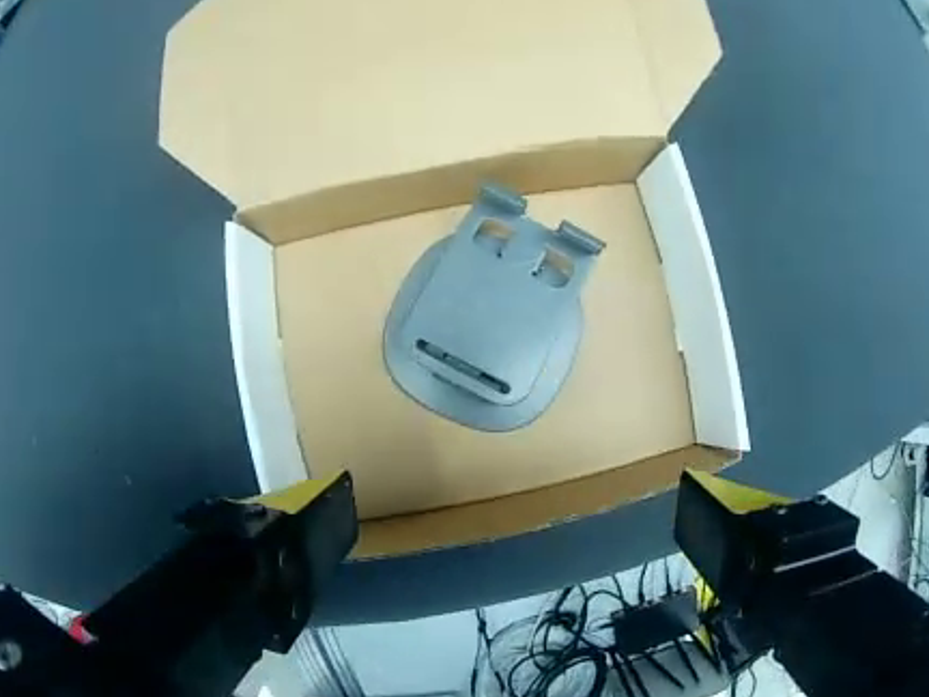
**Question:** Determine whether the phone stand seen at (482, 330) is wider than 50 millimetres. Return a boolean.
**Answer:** true

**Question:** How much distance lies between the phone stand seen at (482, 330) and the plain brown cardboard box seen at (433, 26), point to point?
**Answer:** 142 millimetres

